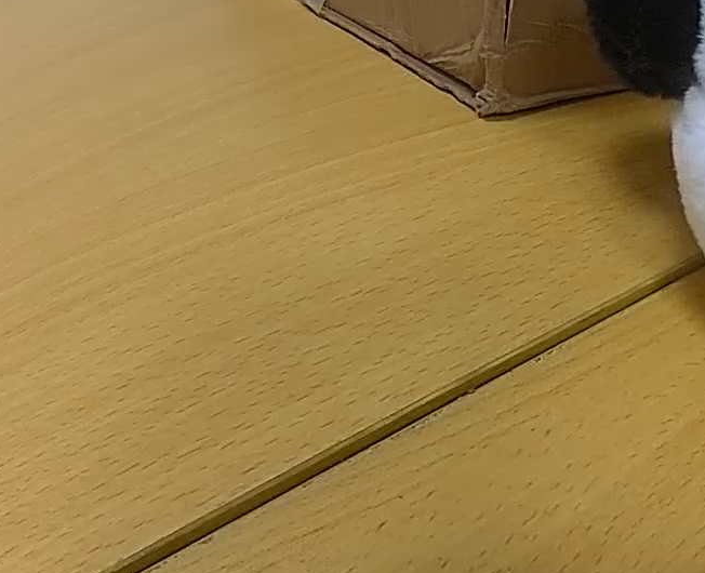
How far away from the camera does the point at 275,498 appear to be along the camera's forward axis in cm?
12.6

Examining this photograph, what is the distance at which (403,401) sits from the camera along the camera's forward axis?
0.460 feet

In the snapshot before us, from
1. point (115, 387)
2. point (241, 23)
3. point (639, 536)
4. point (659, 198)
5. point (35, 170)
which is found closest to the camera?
point (639, 536)

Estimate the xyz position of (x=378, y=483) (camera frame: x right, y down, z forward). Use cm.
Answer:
(0.5, 3.8, 12.6)

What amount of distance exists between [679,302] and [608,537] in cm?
7.1

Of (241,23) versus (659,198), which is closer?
(659,198)

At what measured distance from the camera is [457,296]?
0.162 meters

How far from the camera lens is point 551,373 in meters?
0.142

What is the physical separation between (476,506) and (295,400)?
0.046 m

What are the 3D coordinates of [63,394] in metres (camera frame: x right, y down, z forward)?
(-0.072, 0.024, 0.154)

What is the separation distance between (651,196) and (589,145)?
31mm

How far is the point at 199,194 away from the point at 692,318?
0.150m

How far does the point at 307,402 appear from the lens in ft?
0.469

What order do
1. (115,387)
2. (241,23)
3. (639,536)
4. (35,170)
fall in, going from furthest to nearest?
(241,23) → (35,170) → (115,387) → (639,536)

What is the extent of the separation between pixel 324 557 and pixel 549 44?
17.0cm

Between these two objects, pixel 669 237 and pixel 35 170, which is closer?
pixel 669 237

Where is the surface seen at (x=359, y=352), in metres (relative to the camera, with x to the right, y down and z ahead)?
(0.002, 0.015, 0.152)

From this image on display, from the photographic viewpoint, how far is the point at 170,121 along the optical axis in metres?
0.252

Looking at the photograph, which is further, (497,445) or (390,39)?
(390,39)

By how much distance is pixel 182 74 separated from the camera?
0.944 ft

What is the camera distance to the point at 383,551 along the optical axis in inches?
4.52

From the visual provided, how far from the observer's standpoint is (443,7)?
0.211m

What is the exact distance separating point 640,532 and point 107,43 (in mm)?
353
